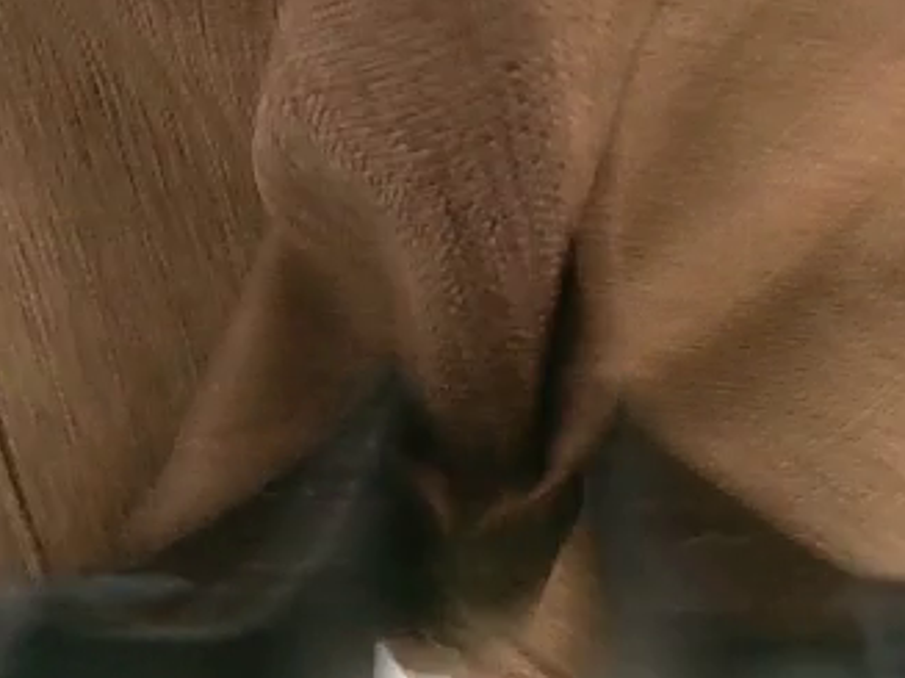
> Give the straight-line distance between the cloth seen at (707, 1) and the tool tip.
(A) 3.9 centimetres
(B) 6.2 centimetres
(B) 6.2 centimetres
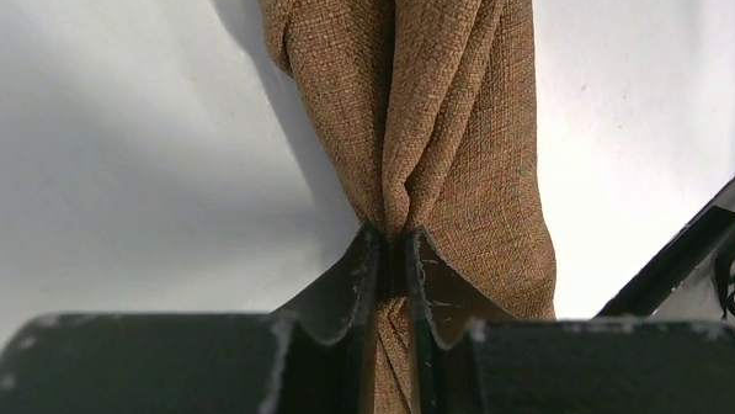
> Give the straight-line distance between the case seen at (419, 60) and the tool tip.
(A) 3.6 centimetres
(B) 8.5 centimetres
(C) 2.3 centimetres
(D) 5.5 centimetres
(D) 5.5 centimetres
